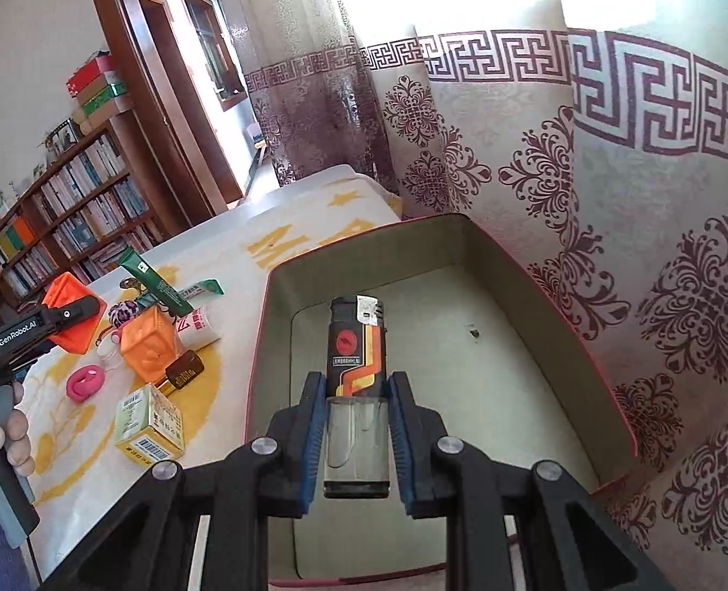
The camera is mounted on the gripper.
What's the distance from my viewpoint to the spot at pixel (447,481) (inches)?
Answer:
Its depth is about 2.7 in.
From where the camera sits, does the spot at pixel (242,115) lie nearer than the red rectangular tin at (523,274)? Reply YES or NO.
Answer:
NO.
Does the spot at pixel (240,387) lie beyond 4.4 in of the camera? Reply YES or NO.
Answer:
YES.
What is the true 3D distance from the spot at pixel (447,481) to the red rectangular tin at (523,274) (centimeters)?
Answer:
Roughly 16.0 cm.
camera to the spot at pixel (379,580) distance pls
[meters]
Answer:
I'd say 0.091 m.
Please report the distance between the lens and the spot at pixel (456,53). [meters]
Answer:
0.228 m.
